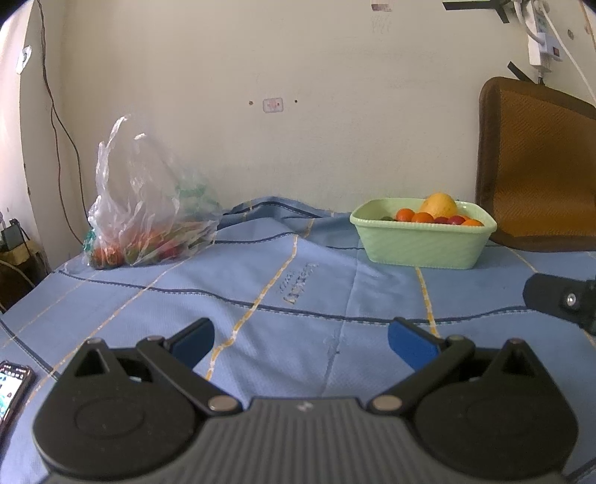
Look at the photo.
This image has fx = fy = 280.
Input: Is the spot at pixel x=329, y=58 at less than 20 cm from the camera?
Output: No.
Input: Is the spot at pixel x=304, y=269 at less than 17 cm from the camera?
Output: No.
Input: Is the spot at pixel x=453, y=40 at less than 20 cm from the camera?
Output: No.
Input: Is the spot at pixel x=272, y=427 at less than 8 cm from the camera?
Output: Yes.
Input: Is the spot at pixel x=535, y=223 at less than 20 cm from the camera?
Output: No.
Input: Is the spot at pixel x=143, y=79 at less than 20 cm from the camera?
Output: No.
